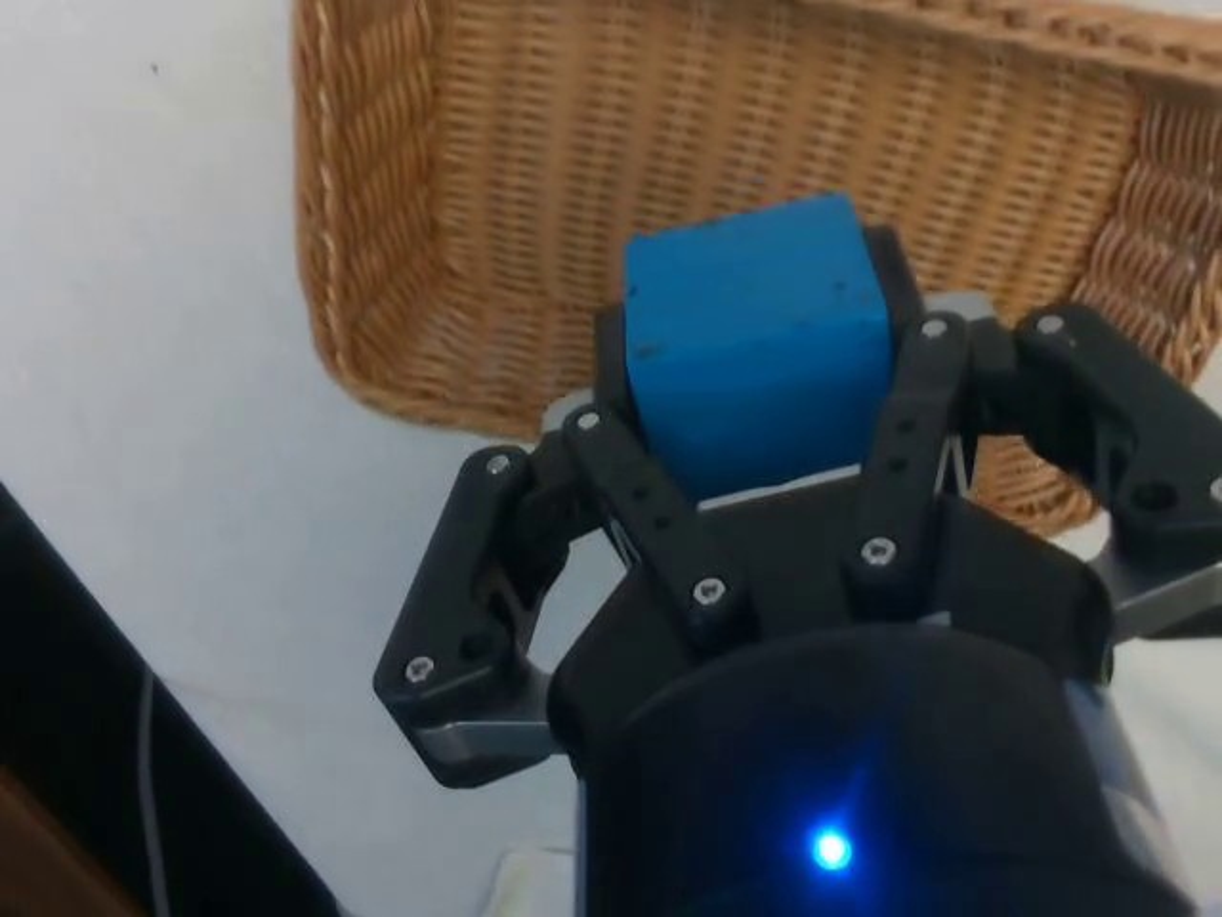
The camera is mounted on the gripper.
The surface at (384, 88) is 4 cm above the work surface.
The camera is 40 cm above the work surface.
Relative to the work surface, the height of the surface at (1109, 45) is 6 cm.
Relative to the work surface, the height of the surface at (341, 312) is 6 cm.
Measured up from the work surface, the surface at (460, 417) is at 6 cm.
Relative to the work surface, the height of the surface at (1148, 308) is 4 cm.
